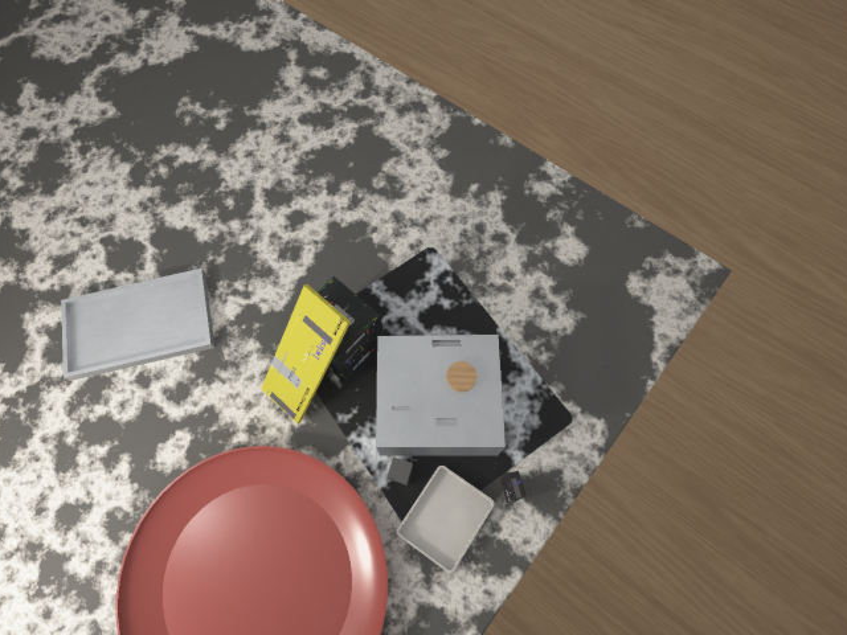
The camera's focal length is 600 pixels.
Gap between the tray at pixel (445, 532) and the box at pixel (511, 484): 14 mm
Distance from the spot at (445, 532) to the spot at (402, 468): 79 mm
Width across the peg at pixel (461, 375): 31 mm
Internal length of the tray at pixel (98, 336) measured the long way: 166 mm
